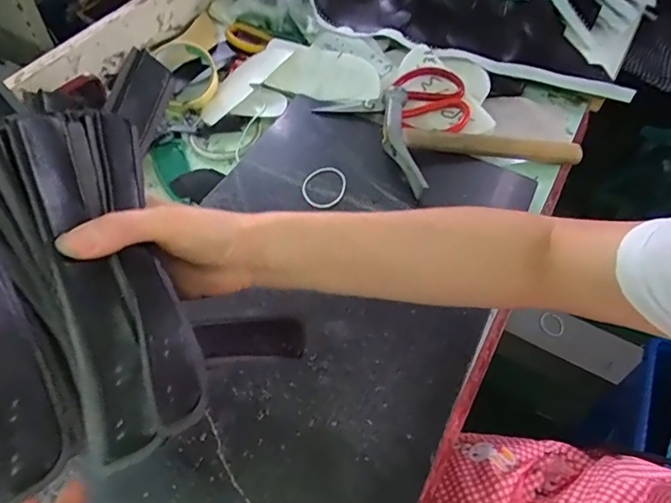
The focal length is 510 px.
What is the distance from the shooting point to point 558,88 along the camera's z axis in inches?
25.45

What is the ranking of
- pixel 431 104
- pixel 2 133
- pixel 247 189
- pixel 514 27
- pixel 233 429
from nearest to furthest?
pixel 2 133 → pixel 233 429 → pixel 247 189 → pixel 431 104 → pixel 514 27

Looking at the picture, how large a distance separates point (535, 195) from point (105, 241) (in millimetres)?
470

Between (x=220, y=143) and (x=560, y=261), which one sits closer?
(x=560, y=261)

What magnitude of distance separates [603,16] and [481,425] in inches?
35.21

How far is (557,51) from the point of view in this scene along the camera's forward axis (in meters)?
0.685

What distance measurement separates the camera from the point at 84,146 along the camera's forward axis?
27.5 cm

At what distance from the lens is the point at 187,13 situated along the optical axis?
27.43 inches

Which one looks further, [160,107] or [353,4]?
[353,4]

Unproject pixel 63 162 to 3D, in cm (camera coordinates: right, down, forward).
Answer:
(-14.2, -4.7, 26.8)

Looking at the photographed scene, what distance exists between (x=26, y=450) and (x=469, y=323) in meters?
0.335

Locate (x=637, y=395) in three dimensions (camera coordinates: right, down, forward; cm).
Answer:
(51.2, 24.4, 86.9)

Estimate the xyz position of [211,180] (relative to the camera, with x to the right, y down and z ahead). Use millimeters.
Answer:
(-135, -78, 560)

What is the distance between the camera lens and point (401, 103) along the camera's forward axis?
58.5 cm

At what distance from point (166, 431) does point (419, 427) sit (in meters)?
0.211

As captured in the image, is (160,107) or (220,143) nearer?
(160,107)

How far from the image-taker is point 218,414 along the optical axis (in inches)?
15.60

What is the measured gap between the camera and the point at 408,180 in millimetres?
544

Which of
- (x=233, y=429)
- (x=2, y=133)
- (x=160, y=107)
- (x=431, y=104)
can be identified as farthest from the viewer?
(x=431, y=104)

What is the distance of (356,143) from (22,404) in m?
0.418

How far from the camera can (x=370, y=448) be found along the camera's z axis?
0.385m

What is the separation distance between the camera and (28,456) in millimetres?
254

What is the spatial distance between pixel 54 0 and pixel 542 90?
6.325 ft
